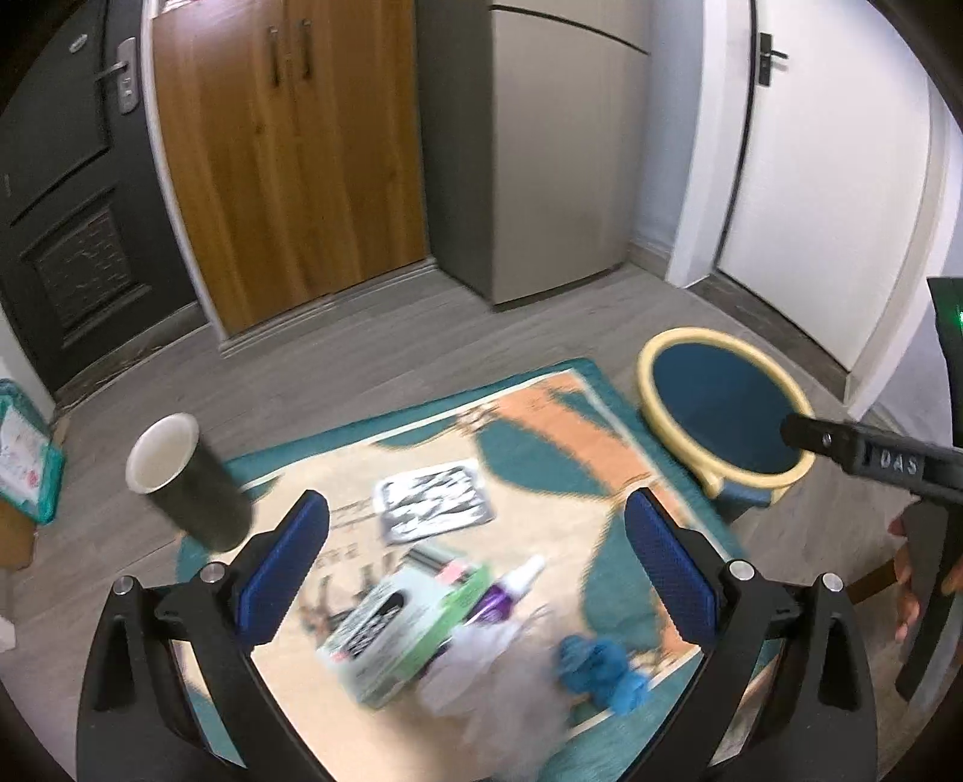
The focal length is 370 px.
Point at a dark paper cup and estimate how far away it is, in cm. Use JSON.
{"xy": [186, 481], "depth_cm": 21.5}
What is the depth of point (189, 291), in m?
1.013
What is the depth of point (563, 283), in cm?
100.9
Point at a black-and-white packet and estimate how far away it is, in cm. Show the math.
Position in the image: (433, 498)
Endpoints: (376, 516), (485, 486)
Apparent size = sqrt((485 - 376)**2 + (516 - 486)**2) = 113 px
Real size ~ 10.3 cm
Depth = focal length * real size / apparent size = 370 * 10.3 / 113 = 33.7 cm
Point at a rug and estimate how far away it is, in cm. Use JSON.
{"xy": [542, 458], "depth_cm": 35.3}
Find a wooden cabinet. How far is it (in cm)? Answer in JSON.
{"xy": [288, 156], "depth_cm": 60.2}
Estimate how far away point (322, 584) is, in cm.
26.3
